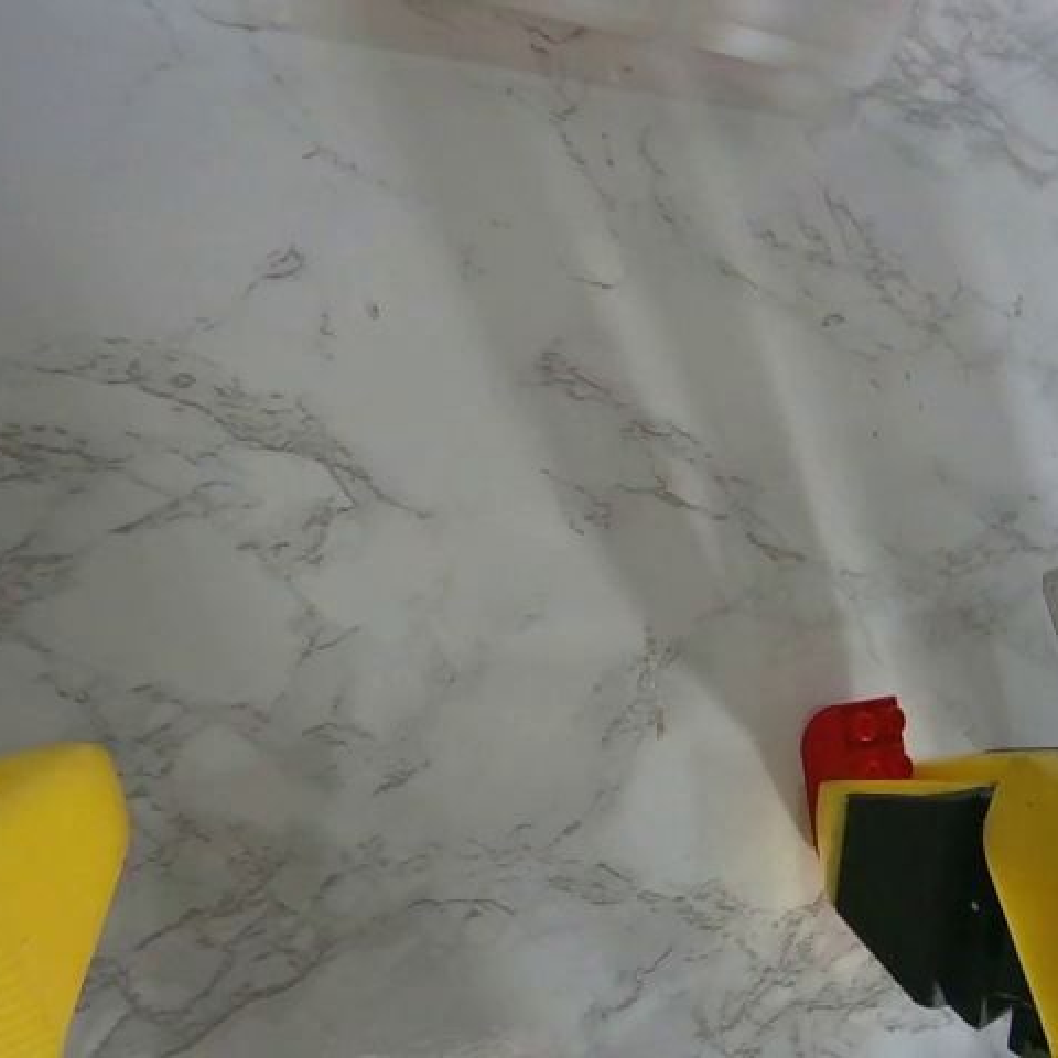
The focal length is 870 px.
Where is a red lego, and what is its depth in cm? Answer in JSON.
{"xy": [854, 739], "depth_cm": 28.1}
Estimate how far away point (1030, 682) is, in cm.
38.0
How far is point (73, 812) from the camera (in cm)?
8.7
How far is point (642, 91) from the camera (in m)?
0.322
